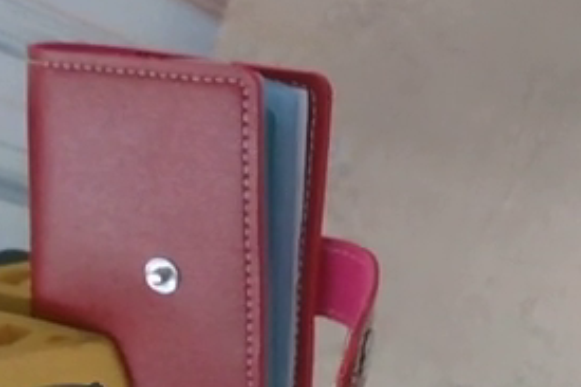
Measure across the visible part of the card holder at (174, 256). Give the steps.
Physical span ≈ 9.0 cm
Edges: (32, 263), (377, 263)
Span in pixels = 377 − 32 = 345 px
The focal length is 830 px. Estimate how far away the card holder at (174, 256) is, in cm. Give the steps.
Distance from the camera = focal length × physical span ÷ span in pixels = 830 × 9.0 ÷ 345 = 21.7 cm
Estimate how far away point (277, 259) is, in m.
0.200
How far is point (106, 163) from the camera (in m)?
0.200
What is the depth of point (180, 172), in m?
0.192
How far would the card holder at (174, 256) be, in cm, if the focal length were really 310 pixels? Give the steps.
Distance from the camera = focal length × physical span ÷ span in pixels = 310 × 9.0 ÷ 345 = 8.1 cm
